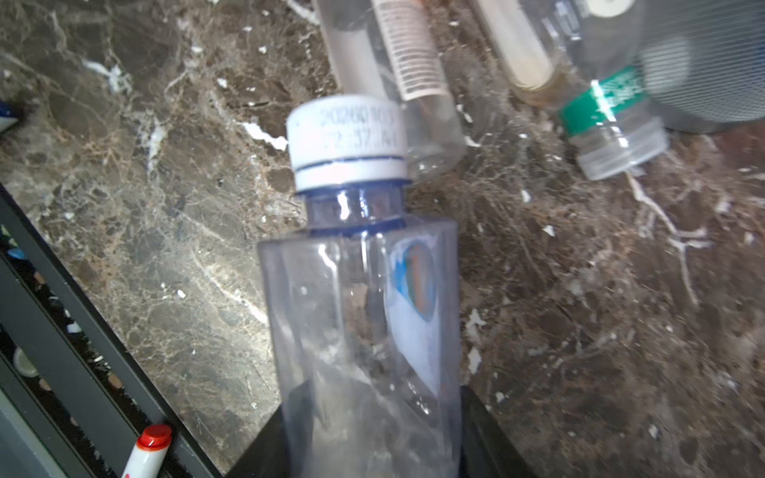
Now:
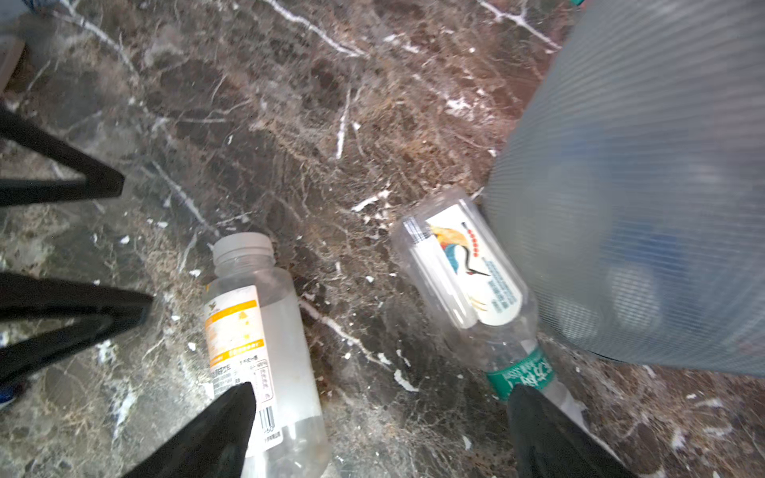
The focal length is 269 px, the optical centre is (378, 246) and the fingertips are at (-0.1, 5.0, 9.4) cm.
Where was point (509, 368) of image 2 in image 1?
[602, 81]
